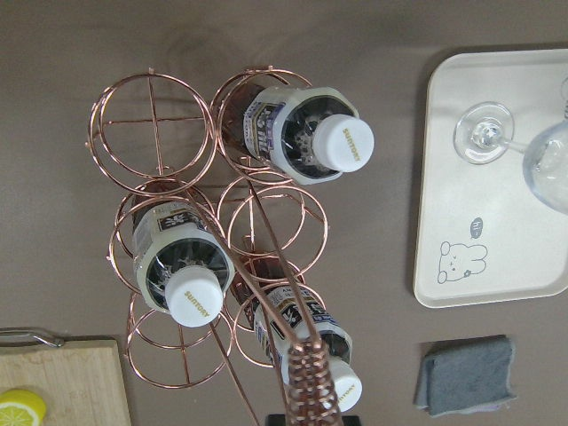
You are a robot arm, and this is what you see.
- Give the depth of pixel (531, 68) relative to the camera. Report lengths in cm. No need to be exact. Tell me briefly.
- About 44 cm from the camera.
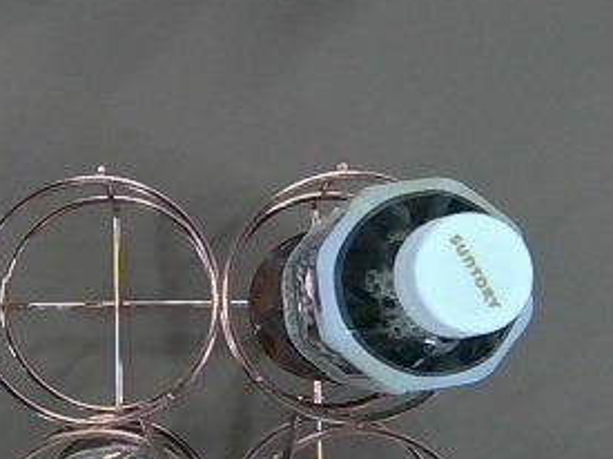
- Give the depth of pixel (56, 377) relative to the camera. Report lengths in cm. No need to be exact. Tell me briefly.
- About 47 cm from the camera.
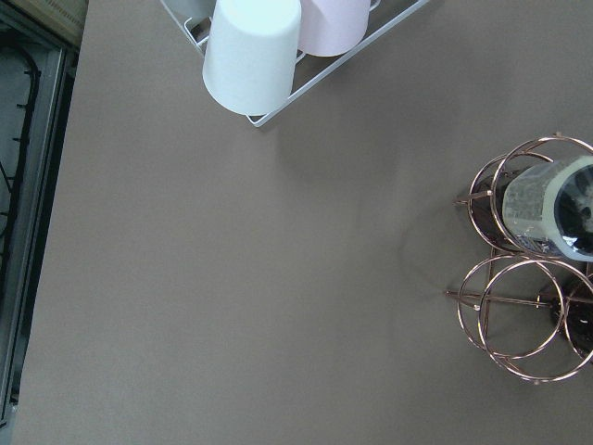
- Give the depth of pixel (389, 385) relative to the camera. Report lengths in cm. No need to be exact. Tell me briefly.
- About 43 cm from the camera.
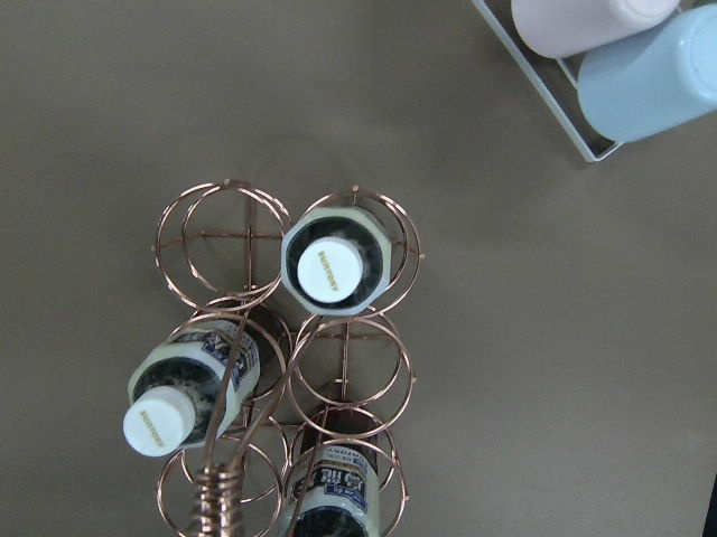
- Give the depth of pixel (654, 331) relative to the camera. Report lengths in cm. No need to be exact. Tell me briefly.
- About 49 cm from the camera.
